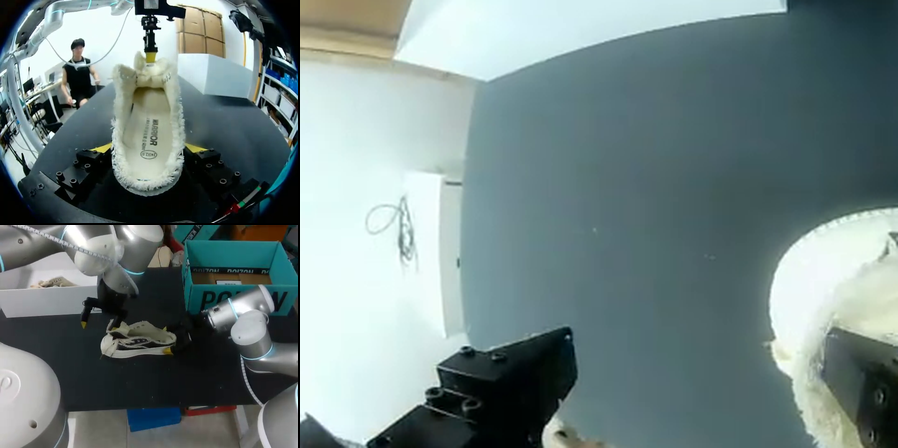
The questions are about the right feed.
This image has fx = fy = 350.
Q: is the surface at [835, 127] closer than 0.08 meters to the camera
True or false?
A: False.
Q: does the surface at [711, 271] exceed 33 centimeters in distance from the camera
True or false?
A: False.
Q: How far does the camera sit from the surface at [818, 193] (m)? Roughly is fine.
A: ~0.17 meters.
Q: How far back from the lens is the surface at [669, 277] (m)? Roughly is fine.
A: ~0.24 meters.
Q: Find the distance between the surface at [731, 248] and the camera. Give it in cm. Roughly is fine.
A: ~21 centimeters.
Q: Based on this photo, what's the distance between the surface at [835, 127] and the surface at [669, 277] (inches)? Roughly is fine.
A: ~6 inches.
